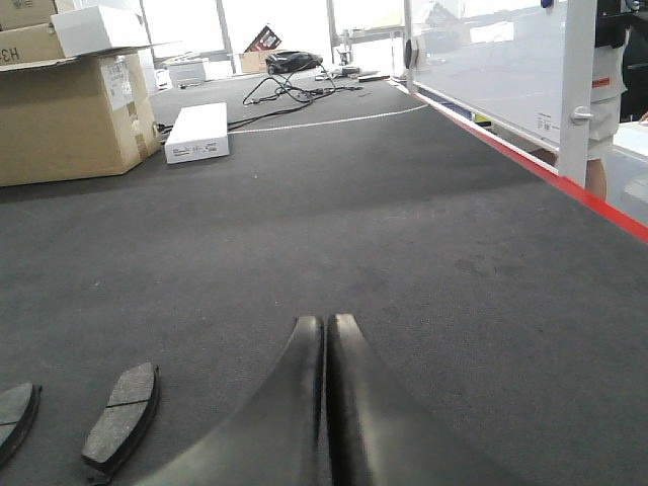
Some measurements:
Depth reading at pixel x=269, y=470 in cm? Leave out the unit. 6.5
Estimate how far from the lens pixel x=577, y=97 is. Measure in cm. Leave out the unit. 71.7
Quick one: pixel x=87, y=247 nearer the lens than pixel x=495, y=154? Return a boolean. true
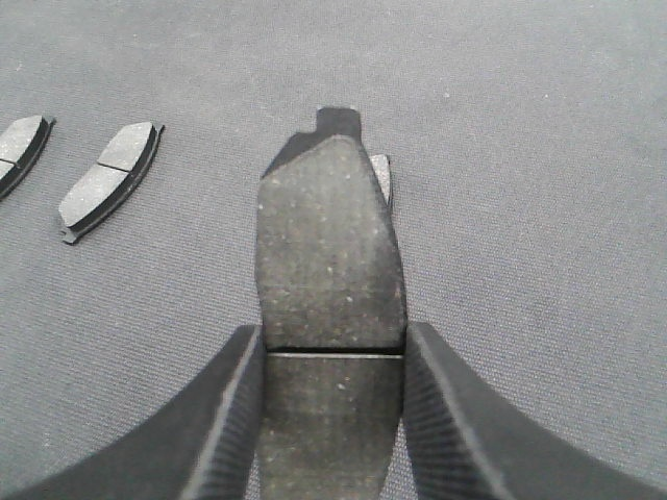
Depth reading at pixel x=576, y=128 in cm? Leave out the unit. 36.9
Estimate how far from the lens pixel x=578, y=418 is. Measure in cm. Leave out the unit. 26.8
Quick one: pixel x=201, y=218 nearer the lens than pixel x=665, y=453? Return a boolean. false
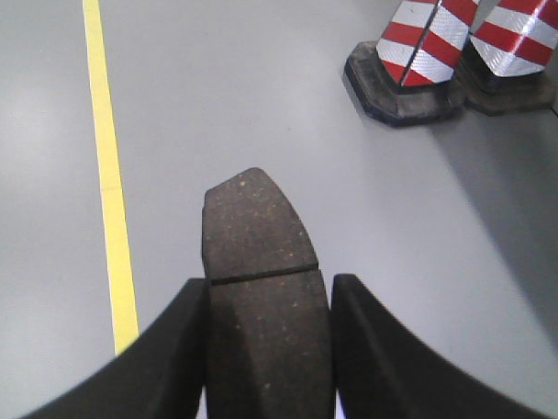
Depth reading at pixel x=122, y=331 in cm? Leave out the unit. 103.9
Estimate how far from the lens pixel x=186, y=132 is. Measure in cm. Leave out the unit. 136.6
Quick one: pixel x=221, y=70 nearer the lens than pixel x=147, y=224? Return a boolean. false
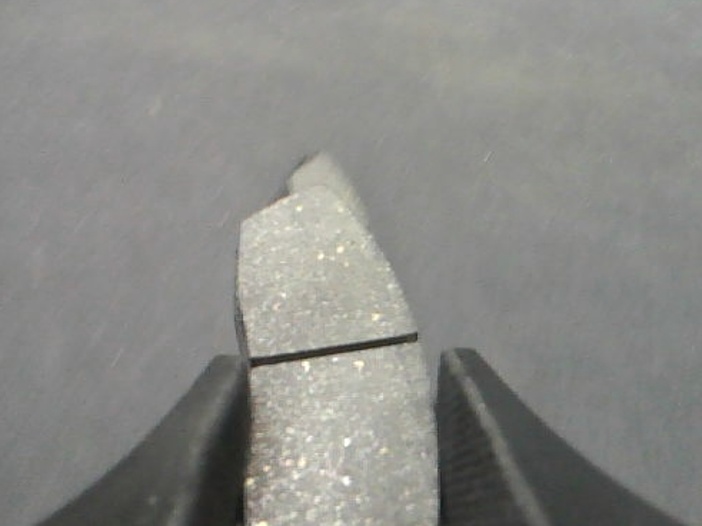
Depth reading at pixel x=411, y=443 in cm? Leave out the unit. 11.8
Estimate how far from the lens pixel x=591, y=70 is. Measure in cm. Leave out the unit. 43.7
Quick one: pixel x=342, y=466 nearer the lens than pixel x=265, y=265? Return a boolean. true
